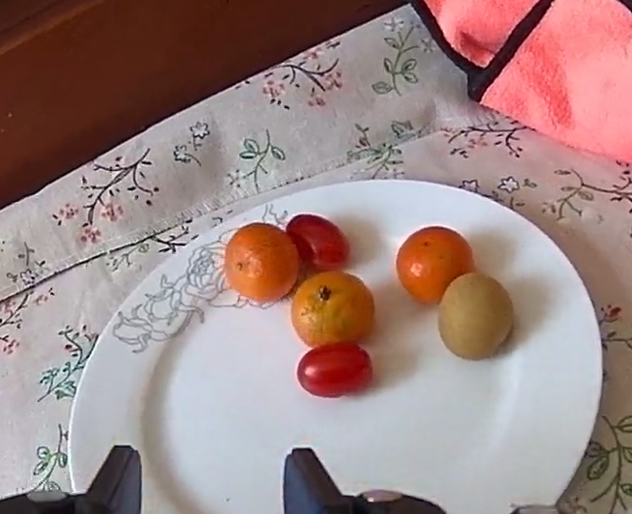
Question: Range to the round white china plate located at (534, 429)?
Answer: Somewhere near 222 millimeters.

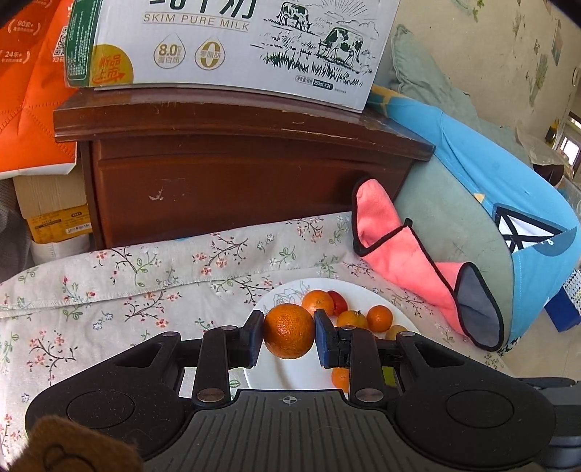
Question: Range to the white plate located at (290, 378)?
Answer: Somewhere near 212 millimeters.

